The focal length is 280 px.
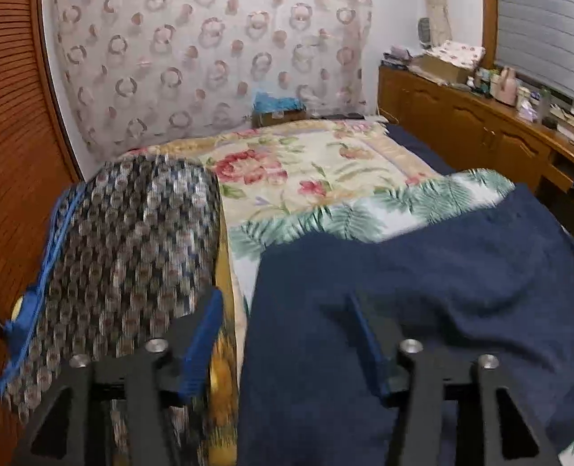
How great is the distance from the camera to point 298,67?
5.563 ft

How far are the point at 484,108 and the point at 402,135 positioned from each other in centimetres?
54.9

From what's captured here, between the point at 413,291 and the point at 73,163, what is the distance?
46.52 inches

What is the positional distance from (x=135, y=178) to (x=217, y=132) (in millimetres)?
1761

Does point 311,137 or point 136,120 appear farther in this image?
point 136,120

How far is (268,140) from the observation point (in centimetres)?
118.4

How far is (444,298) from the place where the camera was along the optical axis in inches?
8.16

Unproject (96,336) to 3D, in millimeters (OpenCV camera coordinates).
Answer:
(-128, 71, 144)

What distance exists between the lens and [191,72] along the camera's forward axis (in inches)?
59.91

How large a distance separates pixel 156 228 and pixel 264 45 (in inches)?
72.51

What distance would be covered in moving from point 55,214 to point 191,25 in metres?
1.743

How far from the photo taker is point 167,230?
208mm

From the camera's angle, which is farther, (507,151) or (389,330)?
(507,151)

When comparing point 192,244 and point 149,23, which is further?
point 149,23

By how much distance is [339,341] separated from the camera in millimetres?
210

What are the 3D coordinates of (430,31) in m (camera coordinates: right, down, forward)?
(1.082, -1.501, 1.446)

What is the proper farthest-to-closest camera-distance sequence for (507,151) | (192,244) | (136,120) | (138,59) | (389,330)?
(136,120) > (138,59) > (507,151) > (192,244) > (389,330)

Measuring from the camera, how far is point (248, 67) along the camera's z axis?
1623mm

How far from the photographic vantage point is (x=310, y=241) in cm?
29.2

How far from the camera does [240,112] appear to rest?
1802 mm

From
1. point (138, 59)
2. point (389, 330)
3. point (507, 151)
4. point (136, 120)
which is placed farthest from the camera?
point (136, 120)

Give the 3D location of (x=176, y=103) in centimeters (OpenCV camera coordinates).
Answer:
(-74.8, -87.2, 161.7)

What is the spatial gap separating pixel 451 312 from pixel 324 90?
6.505 ft
